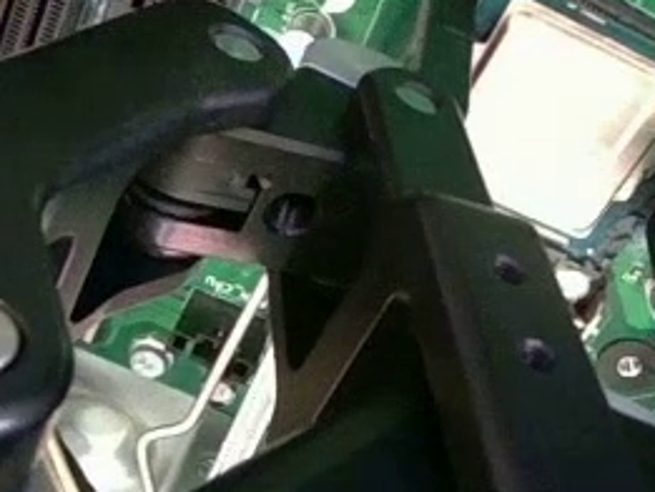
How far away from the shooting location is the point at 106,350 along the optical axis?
0.641ft

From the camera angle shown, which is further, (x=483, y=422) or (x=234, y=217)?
(x=234, y=217)

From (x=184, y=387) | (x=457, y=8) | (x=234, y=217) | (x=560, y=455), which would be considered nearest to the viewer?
(x=560, y=455)

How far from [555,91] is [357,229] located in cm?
4.9

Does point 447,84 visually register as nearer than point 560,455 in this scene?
No

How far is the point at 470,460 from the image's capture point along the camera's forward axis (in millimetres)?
72

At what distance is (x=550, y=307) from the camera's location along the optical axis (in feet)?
0.277

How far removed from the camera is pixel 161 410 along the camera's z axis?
0.192m

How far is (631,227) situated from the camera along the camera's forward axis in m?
0.158

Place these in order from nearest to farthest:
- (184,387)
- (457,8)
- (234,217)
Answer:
1. (234,217)
2. (457,8)
3. (184,387)

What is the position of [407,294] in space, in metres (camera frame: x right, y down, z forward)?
(0.007, 0.004, 0.087)

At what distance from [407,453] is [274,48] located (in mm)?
53

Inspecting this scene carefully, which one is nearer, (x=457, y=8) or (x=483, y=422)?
(x=483, y=422)

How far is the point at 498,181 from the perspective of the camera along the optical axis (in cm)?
15.1

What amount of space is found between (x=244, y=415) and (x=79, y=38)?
92 mm

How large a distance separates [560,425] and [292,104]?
0.052m

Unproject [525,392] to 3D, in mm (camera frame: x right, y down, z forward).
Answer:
(15, 11, 75)

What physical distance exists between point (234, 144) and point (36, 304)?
3.6cm

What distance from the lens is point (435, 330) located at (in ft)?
0.268

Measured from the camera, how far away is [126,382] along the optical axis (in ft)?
0.640

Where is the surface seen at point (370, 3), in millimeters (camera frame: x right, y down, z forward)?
(6, -36, 147)

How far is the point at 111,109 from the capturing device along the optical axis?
0.093 meters

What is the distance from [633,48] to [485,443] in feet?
0.277
